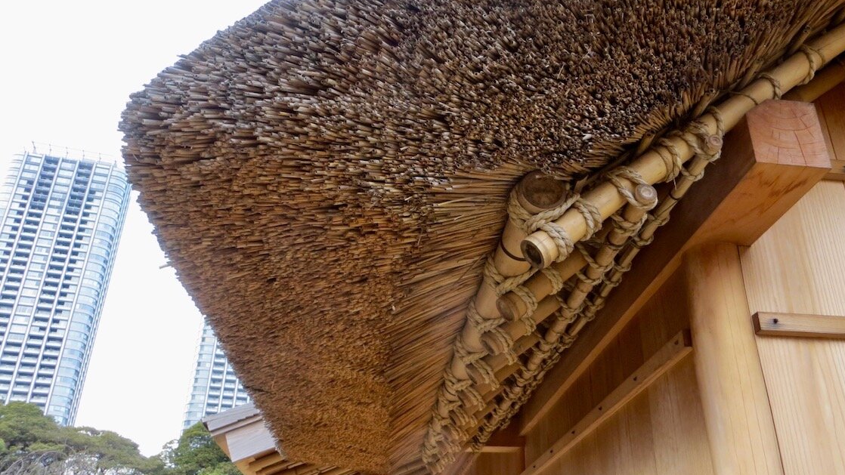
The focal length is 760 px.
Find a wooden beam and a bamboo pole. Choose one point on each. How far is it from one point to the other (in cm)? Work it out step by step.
Wooden beam: at (707, 217), depth ≈ 252.9 cm
Bamboo pole: at (736, 109), depth ≈ 239.8 cm
Difference across the image ≈ 34.3 cm
Depth difference = 252.9 − 239.8 = 13.1 cm
Distance = √(difference across the image² + depth difference²) = √(34.3² + 13.1²) = 36.7 cm
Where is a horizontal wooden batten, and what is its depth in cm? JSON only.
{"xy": [614, 402], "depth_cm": 322.4}
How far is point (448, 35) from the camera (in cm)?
206.9
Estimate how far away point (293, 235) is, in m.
2.451
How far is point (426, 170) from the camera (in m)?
2.249
